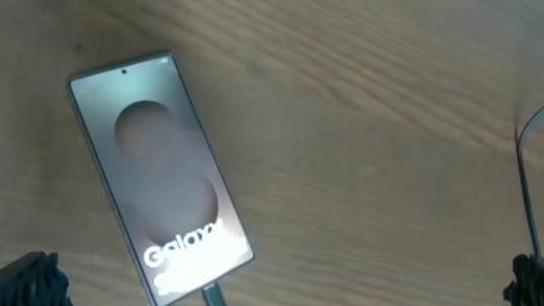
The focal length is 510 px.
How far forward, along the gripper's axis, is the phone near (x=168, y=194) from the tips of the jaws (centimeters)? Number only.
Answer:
20.9
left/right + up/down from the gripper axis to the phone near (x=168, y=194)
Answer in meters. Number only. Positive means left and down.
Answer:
[0.088, 0.132]
